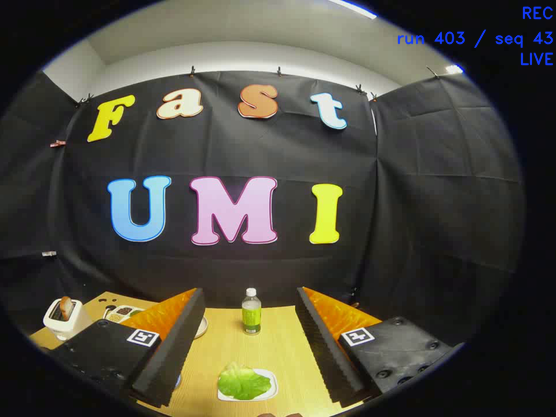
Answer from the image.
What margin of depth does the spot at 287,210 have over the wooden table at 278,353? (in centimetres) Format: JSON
{"value_cm": 43.4}
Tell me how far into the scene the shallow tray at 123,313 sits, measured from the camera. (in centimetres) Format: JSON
{"value_cm": 45.4}
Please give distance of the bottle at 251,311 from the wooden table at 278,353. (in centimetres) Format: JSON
{"value_cm": 18.5}
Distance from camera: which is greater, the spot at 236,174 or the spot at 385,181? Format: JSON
{"value": "spot at 385,181"}
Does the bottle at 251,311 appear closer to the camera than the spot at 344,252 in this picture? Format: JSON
{"value": true}
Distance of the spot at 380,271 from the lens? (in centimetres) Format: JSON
{"value_cm": 88.5}
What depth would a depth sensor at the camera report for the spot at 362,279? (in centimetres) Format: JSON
{"value_cm": 95.9}
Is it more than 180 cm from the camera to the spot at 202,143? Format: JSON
{"value": false}
